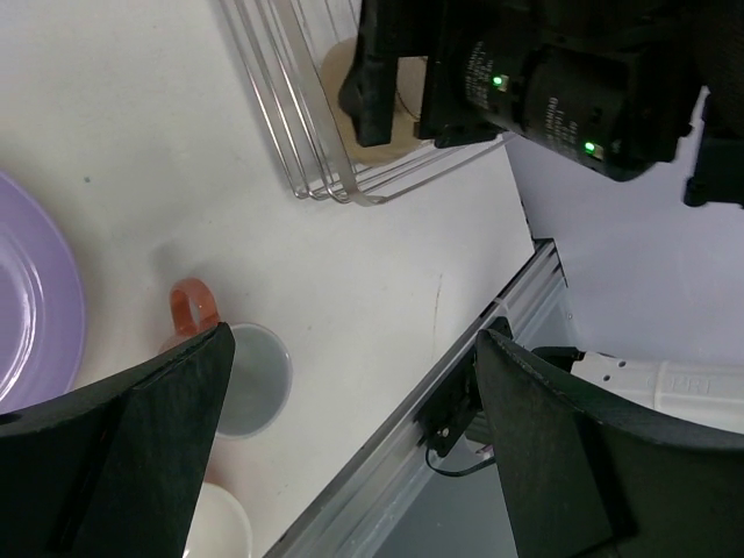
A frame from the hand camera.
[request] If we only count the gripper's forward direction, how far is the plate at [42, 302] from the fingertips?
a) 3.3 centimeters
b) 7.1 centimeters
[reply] b
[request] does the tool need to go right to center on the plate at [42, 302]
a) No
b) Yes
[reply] a
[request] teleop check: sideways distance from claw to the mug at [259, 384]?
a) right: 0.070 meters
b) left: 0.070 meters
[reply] b
